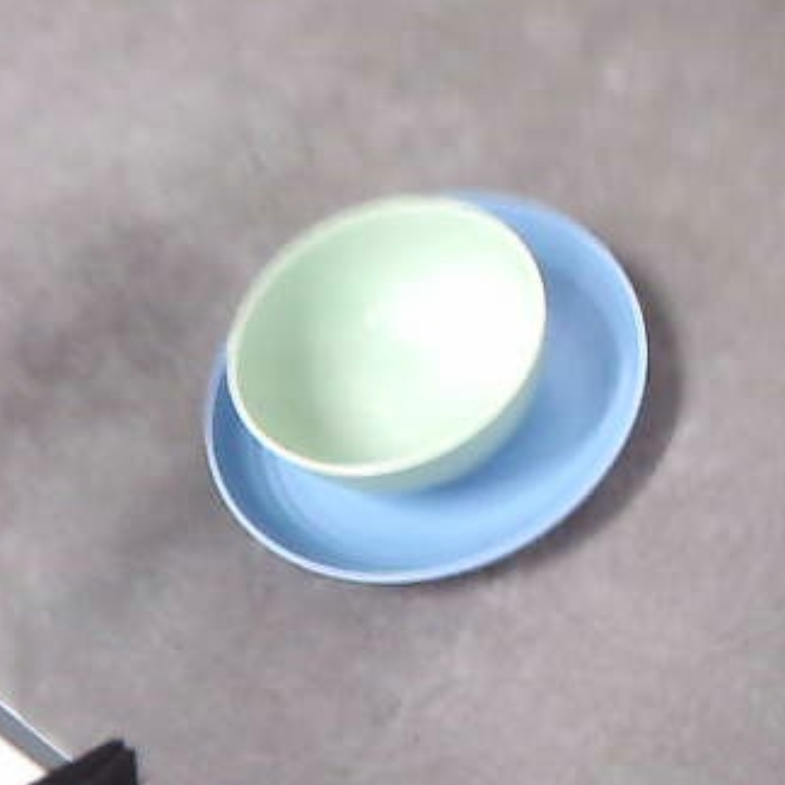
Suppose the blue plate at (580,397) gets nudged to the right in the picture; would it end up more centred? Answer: no
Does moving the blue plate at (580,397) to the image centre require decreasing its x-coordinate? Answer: yes
